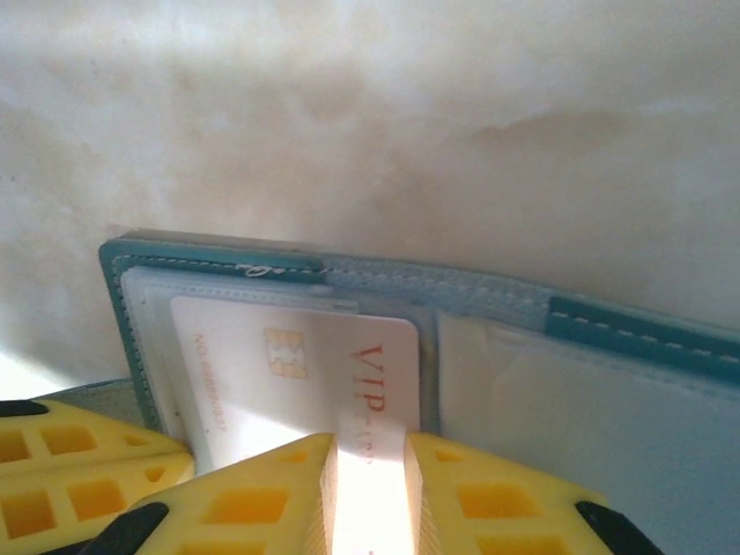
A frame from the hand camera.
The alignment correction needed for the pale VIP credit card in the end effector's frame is 2.0 cm left and 1.2 cm up.
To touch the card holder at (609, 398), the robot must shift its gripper 4.0 cm right, 2.1 cm up and 0.9 cm back.
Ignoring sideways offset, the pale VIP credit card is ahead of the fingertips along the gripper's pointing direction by 1.0 cm.
